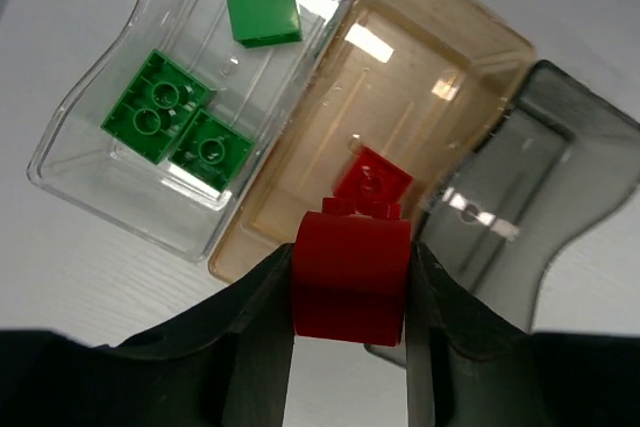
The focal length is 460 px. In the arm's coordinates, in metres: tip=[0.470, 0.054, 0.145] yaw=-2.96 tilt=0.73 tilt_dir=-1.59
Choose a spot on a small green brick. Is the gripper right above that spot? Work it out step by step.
Small green brick: at (162, 98)
Where the gripper would land: (346, 253)
Gap right in the image ≈ -0.079 m
Gap up in the image ≈ 0.053 m
Image right, in the arm's axes = (cos(yaw), sin(yaw)) = (cos(-2.96), sin(-2.96)) = (-0.984, -0.181)
Image up, in the arm's axes = (-sin(yaw), cos(yaw)) = (0.181, -0.984)
Move = gap right × image right + gap up × image up = -0.079 × (-0.984, -0.181) + 0.053 × (0.181, -0.984) = (0.087, -0.038) m
New position = tip + move = (0.470, 0.054) + (0.087, -0.038) = (0.557, 0.016) m
Length of the move = √(0.087² + (-0.038)²) = 0.095 m
Lined up (within 0.02 m)? 0.095 ≥ 0.02, so no
